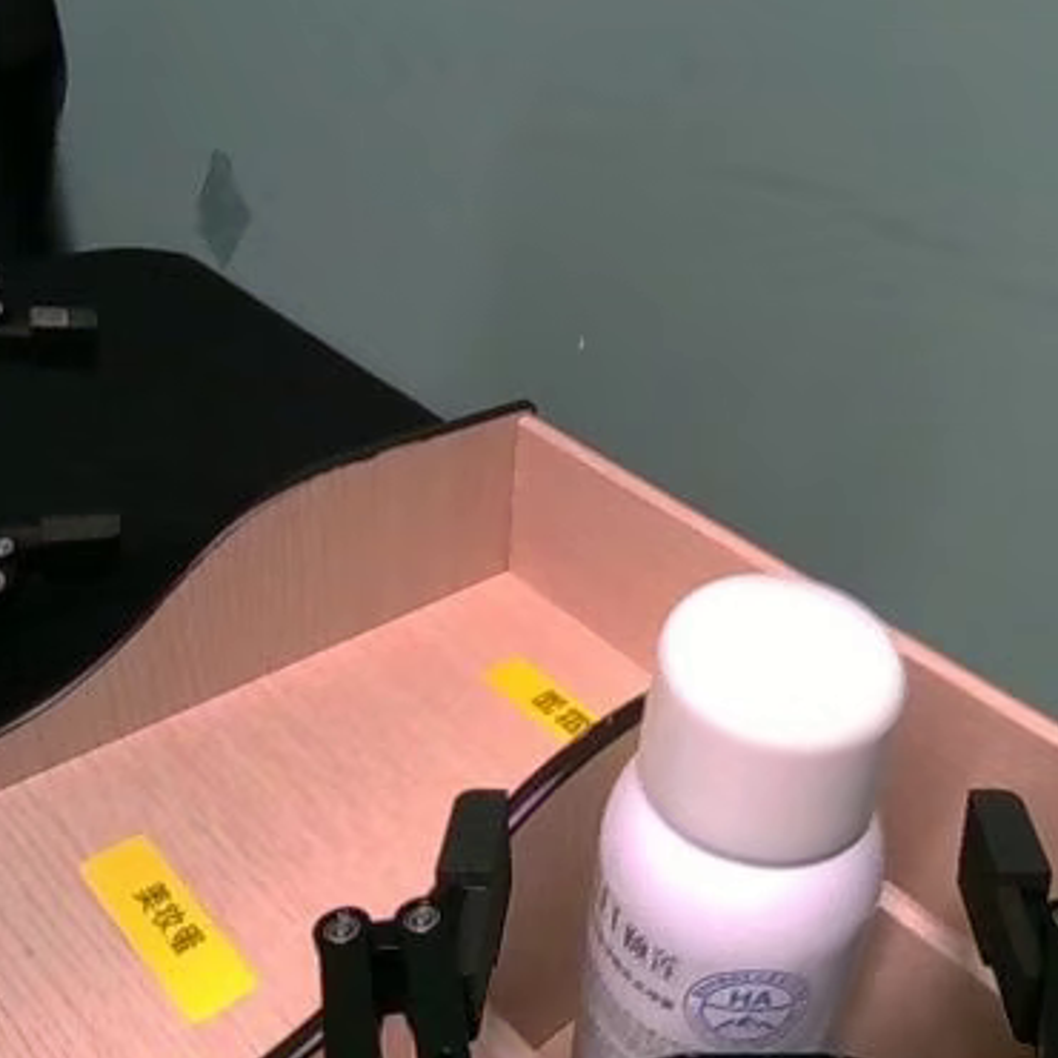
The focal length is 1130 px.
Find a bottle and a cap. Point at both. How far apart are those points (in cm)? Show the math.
Bottle: at (739, 853), depth ≈ 15.2 cm
Cap: at (770, 710), depth ≈ 14.7 cm
Offset in the image plane ≈ 2.1 cm
Depth offset = 15.2 - 14.7 = 0.5 cm
Distance = √(offset in the image plane² + depth offset²) = √(2.1² + 0.5²) = 2.2 cm
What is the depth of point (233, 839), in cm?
24.5
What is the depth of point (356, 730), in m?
0.280
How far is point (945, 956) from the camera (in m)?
0.193
